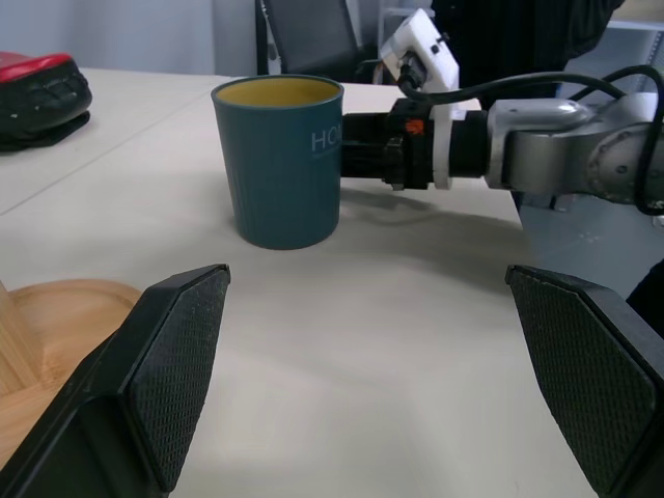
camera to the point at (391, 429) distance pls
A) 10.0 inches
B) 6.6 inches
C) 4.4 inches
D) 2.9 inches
B) 6.6 inches

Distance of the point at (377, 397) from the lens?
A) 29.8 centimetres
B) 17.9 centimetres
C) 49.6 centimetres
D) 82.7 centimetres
B) 17.9 centimetres

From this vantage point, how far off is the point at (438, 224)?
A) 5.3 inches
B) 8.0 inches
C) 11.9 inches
C) 11.9 inches

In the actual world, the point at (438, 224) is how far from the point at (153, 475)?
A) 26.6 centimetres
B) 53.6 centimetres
A) 26.6 centimetres

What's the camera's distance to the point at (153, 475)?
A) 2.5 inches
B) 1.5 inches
A) 2.5 inches

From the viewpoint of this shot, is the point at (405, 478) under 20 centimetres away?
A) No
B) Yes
B) Yes

